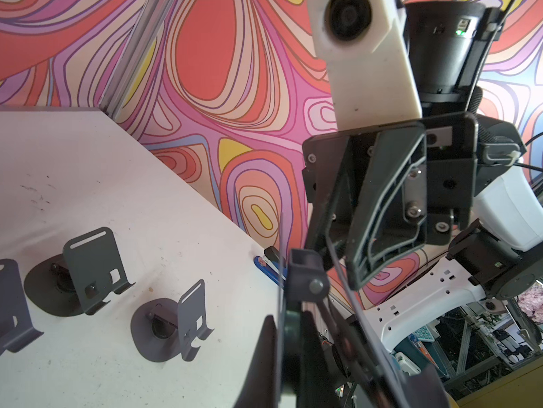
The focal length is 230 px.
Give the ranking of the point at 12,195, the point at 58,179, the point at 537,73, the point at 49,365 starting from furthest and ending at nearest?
the point at 537,73, the point at 58,179, the point at 12,195, the point at 49,365

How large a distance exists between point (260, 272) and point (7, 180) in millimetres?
477

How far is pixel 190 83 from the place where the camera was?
61.2 centimetres

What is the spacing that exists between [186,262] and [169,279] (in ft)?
0.174

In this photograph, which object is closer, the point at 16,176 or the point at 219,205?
the point at 16,176

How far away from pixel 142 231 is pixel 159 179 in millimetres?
180

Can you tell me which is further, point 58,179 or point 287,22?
point 287,22

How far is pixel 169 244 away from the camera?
44.9cm

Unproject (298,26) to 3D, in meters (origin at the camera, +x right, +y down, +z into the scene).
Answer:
(0.065, -0.396, 0.535)

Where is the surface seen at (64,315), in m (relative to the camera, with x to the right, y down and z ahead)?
(-0.242, 0.122, 0.273)

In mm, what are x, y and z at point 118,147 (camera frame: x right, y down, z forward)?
(-363, -126, 547)

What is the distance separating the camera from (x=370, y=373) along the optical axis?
7.9cm

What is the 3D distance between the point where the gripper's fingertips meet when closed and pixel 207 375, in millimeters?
314

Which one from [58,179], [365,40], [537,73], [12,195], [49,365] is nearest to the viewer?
[365,40]

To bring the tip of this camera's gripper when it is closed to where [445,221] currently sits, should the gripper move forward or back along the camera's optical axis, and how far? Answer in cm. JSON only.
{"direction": "forward", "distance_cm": 4.5}

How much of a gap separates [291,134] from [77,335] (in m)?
0.549

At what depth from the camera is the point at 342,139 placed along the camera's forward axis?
0.143 metres

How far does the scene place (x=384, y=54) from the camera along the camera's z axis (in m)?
0.121

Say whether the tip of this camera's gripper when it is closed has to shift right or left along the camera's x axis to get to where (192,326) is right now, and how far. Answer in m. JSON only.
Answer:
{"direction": "left", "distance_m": 0.111}

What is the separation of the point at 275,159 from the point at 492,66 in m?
0.549

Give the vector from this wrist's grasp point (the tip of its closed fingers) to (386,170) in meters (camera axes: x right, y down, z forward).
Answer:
(0.056, -0.065, 0.017)

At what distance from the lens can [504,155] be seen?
204 millimetres

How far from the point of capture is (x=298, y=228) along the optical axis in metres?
0.708

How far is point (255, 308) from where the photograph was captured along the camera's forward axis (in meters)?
0.488

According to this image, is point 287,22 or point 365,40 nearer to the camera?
point 365,40

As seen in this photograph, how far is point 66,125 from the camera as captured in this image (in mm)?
480

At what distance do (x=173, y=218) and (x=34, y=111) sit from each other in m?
0.334
